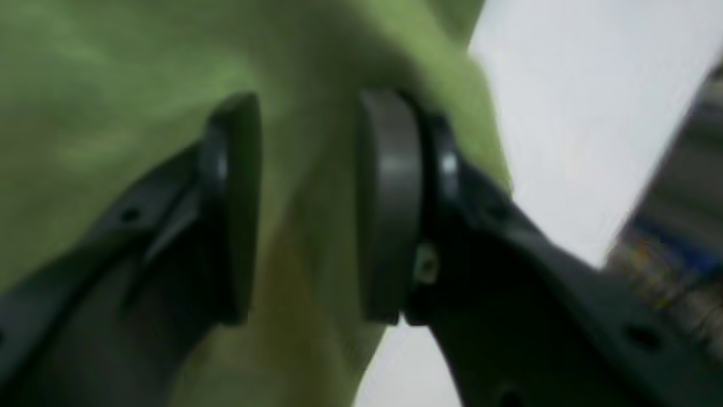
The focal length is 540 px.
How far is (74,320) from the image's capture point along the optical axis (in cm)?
6.2

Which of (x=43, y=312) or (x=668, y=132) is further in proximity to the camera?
(x=668, y=132)

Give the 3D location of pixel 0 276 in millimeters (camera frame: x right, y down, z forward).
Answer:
(-115, 23, 165)

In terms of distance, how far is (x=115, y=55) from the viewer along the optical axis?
0.148m

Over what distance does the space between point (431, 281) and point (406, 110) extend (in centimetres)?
3.1

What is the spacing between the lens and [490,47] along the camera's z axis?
6.65 inches

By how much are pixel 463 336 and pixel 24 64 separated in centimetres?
13.9

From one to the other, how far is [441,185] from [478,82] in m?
0.092

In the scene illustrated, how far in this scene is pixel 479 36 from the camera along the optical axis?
0.544 ft

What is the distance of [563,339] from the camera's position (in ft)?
0.220

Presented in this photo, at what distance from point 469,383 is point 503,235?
2.8 cm

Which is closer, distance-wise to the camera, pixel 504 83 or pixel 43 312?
pixel 43 312

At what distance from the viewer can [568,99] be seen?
0.177m

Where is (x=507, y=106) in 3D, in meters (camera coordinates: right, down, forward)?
(0.047, -0.032, 0.176)

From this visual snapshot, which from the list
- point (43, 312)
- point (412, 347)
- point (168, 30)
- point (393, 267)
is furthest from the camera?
point (412, 347)

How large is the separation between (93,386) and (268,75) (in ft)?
0.348

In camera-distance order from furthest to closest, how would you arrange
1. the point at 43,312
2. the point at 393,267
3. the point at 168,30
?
1. the point at 168,30
2. the point at 393,267
3. the point at 43,312

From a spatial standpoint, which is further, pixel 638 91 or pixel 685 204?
pixel 685 204

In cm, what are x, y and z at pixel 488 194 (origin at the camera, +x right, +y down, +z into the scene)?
(2.1, -0.2, 9.2)

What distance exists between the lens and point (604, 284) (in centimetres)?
7.2

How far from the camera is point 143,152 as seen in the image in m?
0.156

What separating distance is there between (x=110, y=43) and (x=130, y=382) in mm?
108

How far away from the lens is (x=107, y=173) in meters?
0.157
